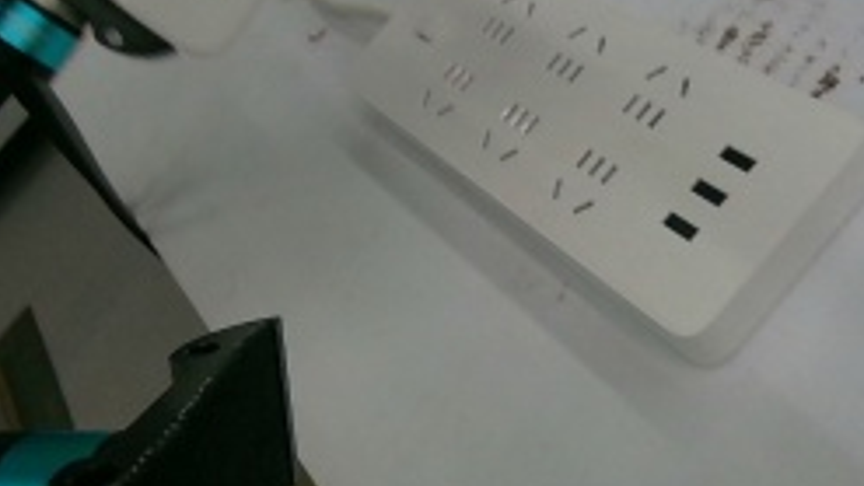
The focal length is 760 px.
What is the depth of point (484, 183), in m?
0.28
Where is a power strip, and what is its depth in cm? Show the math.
Position in the image: (687, 176)
Opposite edges: (531, 228), (682, 39)
Apparent size = √((682 − 531)² + (228 − 39)²) = 242 px
Real size ≈ 8.5 cm
Distance = focal length × real size ÷ apparent size = 760 × 8.5 ÷ 242 = 26.7 cm
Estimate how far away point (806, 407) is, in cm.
23.2
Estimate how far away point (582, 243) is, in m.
0.26
